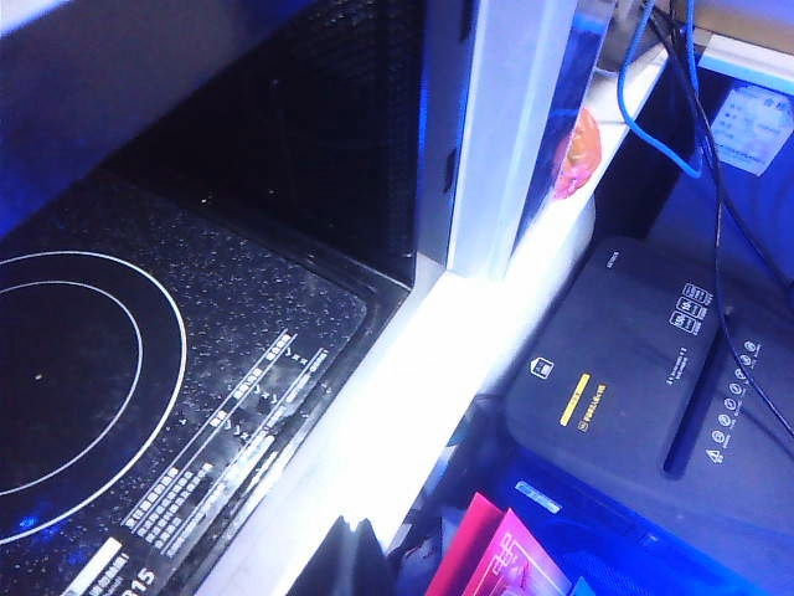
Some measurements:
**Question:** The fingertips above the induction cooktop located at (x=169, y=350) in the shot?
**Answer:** No.

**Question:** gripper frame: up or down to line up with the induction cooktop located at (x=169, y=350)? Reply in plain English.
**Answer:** Move down.

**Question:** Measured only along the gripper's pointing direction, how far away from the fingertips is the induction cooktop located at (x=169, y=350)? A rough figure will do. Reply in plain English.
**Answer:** About 16 cm along the axis.

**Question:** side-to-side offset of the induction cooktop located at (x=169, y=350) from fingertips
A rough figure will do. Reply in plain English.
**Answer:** Looks like 11 cm to the left.

